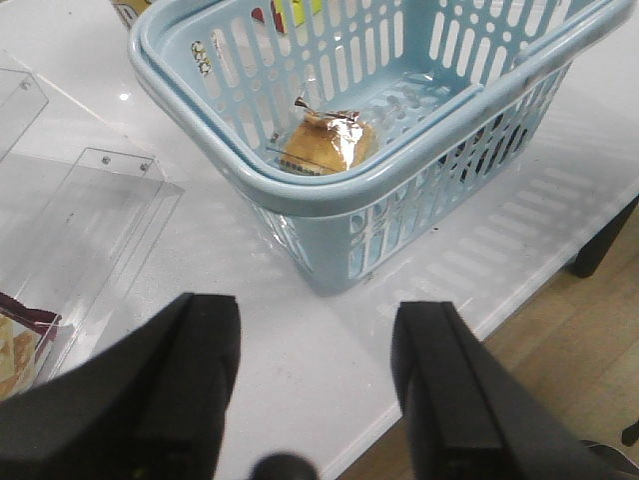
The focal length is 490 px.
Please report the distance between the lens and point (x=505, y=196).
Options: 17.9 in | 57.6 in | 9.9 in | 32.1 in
17.9 in
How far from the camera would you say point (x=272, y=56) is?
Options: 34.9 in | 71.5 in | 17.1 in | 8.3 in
17.1 in
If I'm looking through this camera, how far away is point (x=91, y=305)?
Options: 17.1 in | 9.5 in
17.1 in
